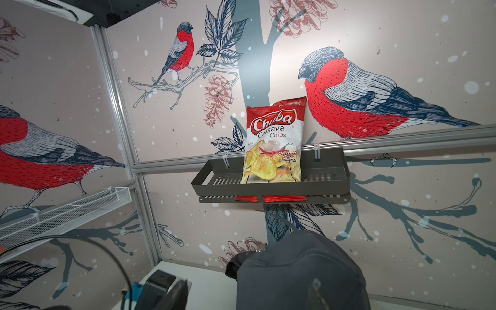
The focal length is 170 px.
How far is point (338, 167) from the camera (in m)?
0.465
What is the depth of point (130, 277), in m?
0.731
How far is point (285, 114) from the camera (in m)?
0.476
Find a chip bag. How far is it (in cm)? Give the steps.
Position in the image: (274, 123)
Opposite edges: (246, 138), (301, 142)
Size in pixels = √((301 - 246)² + (142 - 138)²) = 55 px
Actual size ≈ 15.9 cm
Depth = focal length × actual size / size in pixels = 170 × 15.9 / 55 = 49.1 cm
